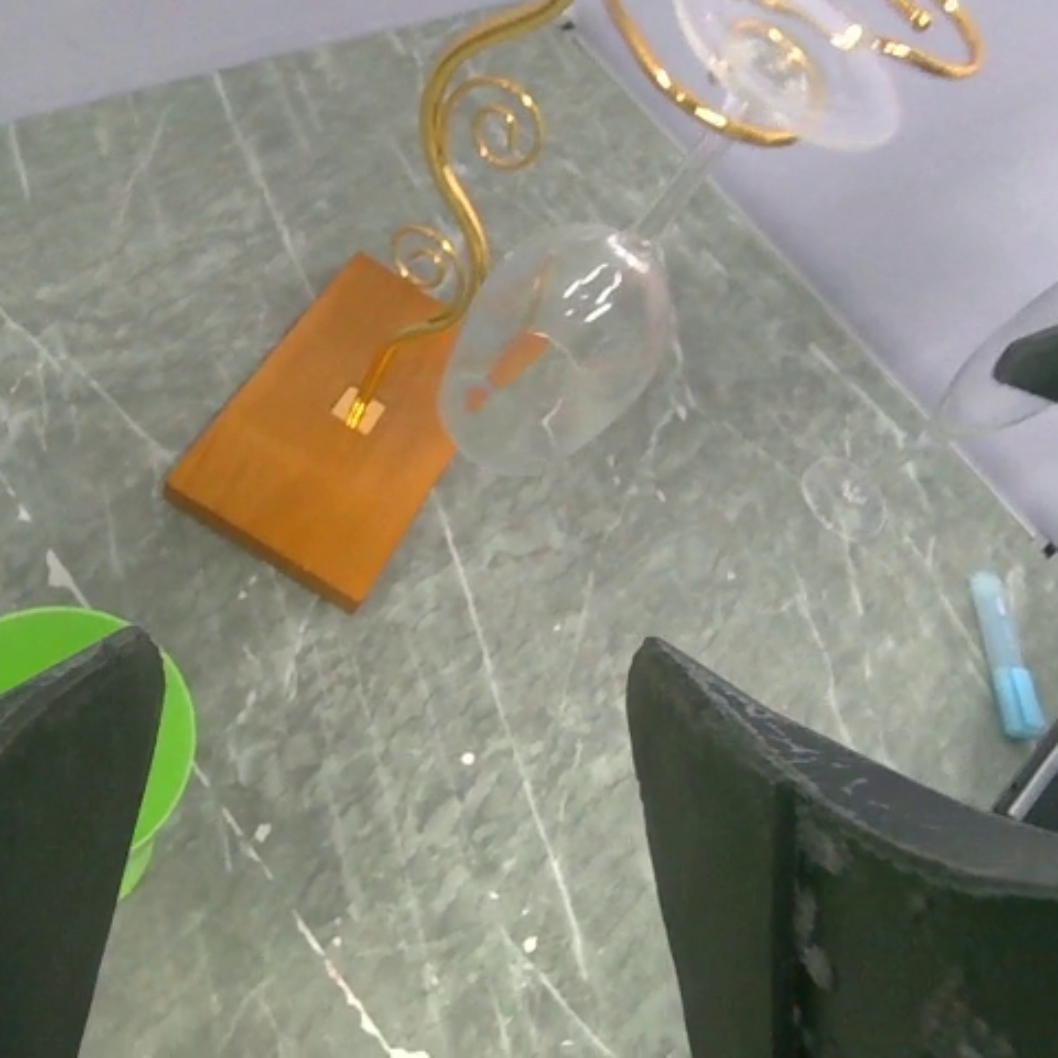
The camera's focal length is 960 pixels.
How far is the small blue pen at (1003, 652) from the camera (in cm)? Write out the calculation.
Physical span ≈ 12.0 cm
Endpoints: (981, 572), (1027, 740)
Apparent span = √((1027 - 981)² + (740 - 572)²) = 174 px
Depth = focal length · physical span / apparent span = 960 · 12.0 / 174 = 66.2 cm
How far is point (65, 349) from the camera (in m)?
0.529
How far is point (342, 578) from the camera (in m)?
0.497
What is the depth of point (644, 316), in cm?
31.5
